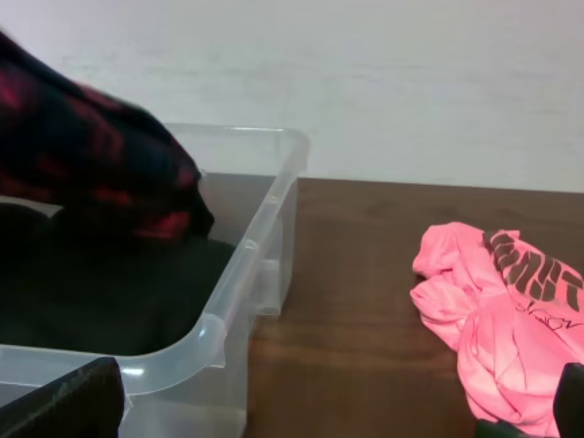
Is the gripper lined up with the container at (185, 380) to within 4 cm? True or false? false
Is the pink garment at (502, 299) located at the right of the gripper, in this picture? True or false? true
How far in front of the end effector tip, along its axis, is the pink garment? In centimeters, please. 21.0 cm
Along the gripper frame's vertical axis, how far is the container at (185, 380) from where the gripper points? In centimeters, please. down: 3.6 cm
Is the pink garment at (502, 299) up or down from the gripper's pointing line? down
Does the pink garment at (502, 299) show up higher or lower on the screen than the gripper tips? higher
